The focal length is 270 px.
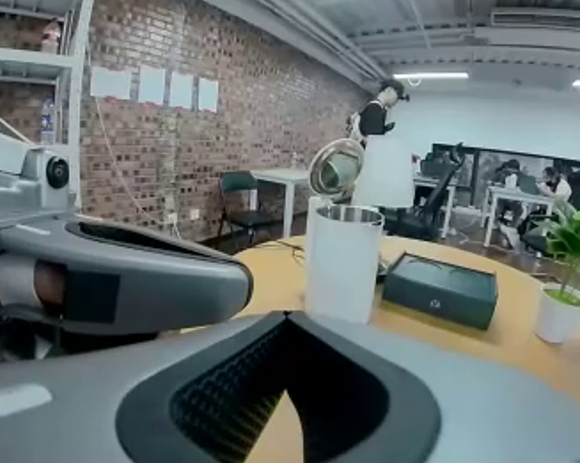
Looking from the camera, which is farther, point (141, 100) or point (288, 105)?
point (288, 105)

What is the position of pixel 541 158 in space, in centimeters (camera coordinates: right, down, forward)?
(460.0, -111.3, 366.6)

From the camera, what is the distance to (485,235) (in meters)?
3.614

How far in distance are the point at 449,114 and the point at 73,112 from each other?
18.146 feet

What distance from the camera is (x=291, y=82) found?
3.111 m

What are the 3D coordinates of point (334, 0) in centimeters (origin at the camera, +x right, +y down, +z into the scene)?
(46.6, -235.9, 212.0)

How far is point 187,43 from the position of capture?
1883mm

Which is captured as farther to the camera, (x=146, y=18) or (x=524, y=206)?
(x=524, y=206)

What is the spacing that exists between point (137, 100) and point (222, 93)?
89.1cm

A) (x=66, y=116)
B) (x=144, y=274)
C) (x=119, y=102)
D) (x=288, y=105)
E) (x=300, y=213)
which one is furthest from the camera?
(x=300, y=213)

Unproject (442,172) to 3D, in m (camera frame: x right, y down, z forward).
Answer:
(2.424, -0.860, 3.827)

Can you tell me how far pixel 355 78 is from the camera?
423.3 centimetres

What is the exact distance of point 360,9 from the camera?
2655 mm

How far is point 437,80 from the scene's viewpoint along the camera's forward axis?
13.717 ft

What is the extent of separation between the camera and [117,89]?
1.601 meters

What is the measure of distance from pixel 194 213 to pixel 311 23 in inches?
97.68

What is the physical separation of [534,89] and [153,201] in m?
5.836

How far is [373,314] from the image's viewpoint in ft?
1.910

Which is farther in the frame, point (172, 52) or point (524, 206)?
point (524, 206)

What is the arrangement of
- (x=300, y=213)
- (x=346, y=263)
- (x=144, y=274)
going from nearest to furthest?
(x=144, y=274), (x=346, y=263), (x=300, y=213)

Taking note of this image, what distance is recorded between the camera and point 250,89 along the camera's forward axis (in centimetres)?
263.5

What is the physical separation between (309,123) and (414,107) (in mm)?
2545

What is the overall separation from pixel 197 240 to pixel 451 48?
406.2 cm
